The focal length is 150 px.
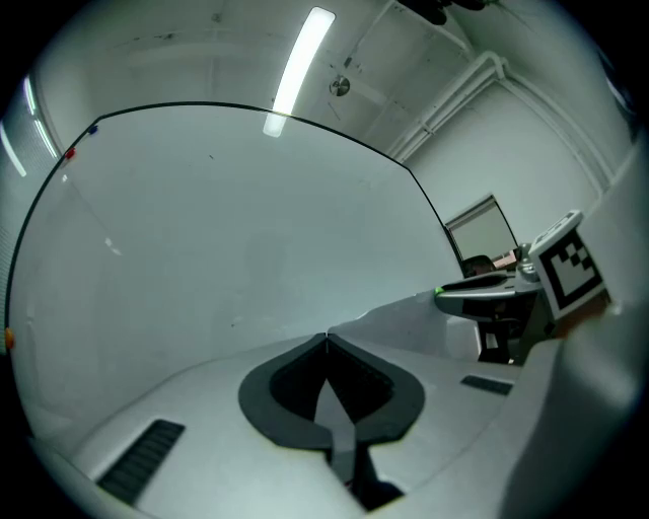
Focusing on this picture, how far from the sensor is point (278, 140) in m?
0.27

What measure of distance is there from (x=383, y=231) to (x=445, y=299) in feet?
0.59

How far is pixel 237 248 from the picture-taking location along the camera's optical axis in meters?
0.16

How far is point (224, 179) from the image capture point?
0.18 m

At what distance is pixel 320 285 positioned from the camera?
0.19 metres

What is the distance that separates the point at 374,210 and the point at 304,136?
0.846 feet

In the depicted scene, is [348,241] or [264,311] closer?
[264,311]

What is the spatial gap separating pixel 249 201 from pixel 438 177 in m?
2.46

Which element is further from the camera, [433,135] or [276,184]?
[433,135]

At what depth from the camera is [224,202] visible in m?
0.17

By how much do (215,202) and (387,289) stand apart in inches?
11.17

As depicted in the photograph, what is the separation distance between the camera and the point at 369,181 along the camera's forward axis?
0.36 meters

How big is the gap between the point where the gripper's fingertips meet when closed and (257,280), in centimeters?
9.8

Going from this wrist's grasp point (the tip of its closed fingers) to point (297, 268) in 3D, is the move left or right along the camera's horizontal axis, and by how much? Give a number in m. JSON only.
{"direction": "left", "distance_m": 0.040}

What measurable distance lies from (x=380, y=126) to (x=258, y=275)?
9.286ft

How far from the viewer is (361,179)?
349 mm

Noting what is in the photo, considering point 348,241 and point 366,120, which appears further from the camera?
point 366,120

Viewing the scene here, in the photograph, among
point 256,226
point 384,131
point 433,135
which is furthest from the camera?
point 384,131

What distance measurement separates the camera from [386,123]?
1.78 m

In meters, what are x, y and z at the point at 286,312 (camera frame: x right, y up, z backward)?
(-0.041, -0.058, -0.159)

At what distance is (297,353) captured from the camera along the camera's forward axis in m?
0.08

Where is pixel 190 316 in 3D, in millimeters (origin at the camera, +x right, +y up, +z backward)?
(-127, -54, -113)

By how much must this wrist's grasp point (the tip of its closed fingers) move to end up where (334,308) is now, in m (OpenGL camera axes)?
(0.005, -0.008, -0.076)

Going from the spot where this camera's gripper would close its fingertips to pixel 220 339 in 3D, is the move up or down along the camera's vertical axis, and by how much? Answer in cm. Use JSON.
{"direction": "down", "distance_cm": 2.2}

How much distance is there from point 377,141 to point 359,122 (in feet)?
1.71

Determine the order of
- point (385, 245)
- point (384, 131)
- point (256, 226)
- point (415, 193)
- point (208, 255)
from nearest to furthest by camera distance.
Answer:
point (208, 255) < point (256, 226) < point (385, 245) < point (415, 193) < point (384, 131)

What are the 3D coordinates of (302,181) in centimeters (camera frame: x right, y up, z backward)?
(-3.7, 13.6, -24.9)
